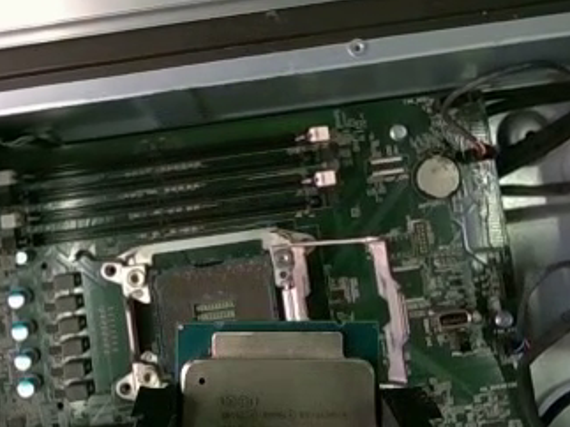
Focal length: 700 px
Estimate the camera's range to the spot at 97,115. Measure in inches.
12.0 inches.
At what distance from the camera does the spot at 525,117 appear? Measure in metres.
0.359 metres.
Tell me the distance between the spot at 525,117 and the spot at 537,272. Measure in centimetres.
7.8 centimetres.
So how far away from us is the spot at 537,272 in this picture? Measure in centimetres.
35.8 centimetres.
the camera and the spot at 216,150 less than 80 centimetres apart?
Yes.
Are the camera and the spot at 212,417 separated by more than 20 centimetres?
No.
